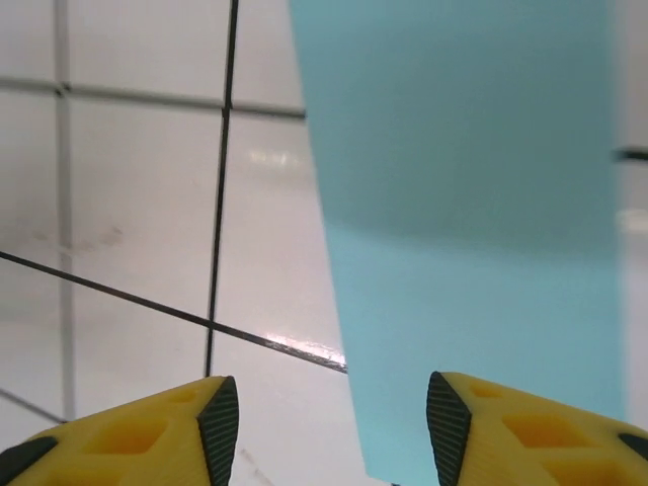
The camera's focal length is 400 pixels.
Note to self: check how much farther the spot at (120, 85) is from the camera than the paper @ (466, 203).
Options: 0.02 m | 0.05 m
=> 0.05 m
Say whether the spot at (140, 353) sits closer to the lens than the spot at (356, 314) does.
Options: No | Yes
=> No
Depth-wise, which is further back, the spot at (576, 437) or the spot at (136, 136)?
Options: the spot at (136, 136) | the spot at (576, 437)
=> the spot at (136, 136)
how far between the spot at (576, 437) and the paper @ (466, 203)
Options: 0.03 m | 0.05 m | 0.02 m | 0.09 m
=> 0.09 m
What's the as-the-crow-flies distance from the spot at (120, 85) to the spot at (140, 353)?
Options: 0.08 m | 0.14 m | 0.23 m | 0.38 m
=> 0.14 m
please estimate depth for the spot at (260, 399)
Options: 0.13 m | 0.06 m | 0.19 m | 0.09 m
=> 0.19 m
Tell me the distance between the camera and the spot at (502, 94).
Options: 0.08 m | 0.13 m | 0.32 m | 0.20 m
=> 0.13 m
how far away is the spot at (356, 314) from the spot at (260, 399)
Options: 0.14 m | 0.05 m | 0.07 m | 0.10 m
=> 0.07 m
